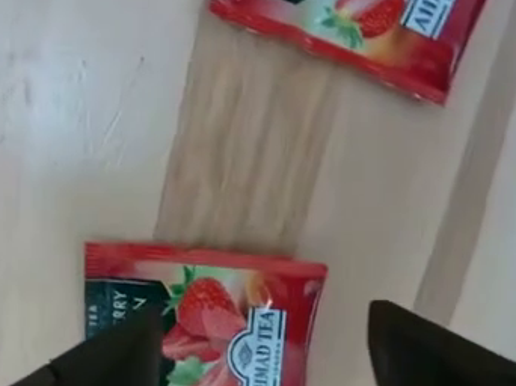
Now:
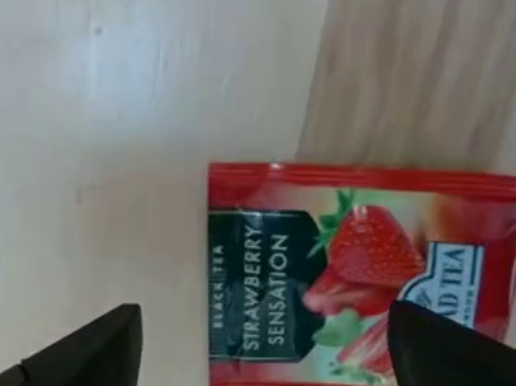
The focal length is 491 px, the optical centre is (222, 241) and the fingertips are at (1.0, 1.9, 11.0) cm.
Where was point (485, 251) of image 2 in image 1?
[288, 314]
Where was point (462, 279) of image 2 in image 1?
[272, 335]
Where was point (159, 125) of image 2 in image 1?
[47, 211]
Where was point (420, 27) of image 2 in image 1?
[240, 154]
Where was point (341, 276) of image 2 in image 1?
[186, 331]
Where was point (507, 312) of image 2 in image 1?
[305, 359]
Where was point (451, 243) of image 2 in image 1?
[265, 308]
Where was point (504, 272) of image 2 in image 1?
[302, 330]
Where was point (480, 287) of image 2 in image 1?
[285, 340]
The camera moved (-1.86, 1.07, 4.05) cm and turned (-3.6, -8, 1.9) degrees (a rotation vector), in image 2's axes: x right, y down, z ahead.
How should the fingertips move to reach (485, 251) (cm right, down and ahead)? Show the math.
Same point in image 1: (288, 314)
Lens distortion: small
Corrected for the turn = (288, 314) rotated by (3.6, 8, -1.9) degrees = (361, 281)
Disparity in x = 361 - 485 = -124 px
Pixels from centre = 361 - 222 = 139 px
Depth = (focal length × move right - pixels from centre × move ahead) / disparity = (491 × (-1.86) - 139 × 4.05) / (-124) = (-913.26 - 562.95) / (-124) = -1476.21 / (-124) = 11.9 cm
Right of the camera = (x - centre x) × depth / focal length = (485 - 222) × 11.9 / 491 = 6.4 cm
Down from the camera = (y - centre y) × depth / focal length = (251 - 241) × 11.9 / 491 = 0.2 cm
From the fingertips = (right, down, depth) - fingertips = (6.4, 0.2, 11.9) - (1.0, 1.9, 11.0) = (5.4, -1.7, 0.9) cm
Between the fingers? no
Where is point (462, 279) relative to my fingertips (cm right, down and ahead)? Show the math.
Same point in image 1: (272, 335)
Lens distortion: small
Corrected for the turn = (272, 335) rotated by (3.6, 8, -1.9) degrees = (345, 302)
Disparity in x = 345 - 462 = -117 px
Pixels from centre = 345 - 222 = 123 px
Depth = (focal length × move right - pixels from centre × move ahead) / disparity = (491 × (-1.86) - 123 × 4.05) / (-117) = (-913.26 - 498.15) / (-117) = -1411.41 / (-117) = 12.1 cm
Right of the camera = (x - centre x) × depth / focal length = (462 - 222) × 12.1 / 491 = 5.9 cm
Down from the camera = (y - centre y) × depth / focal length = (279 - 241) × 12.1 / 491 = 0.9 cm
From the fingertips = (right, down, depth) - fingertips = (5.9, 0.9, 12.1) - (1.0, 1.9, 11.0) = (4.9, -1.0, 1.1) cm
Between the fingers? maybe
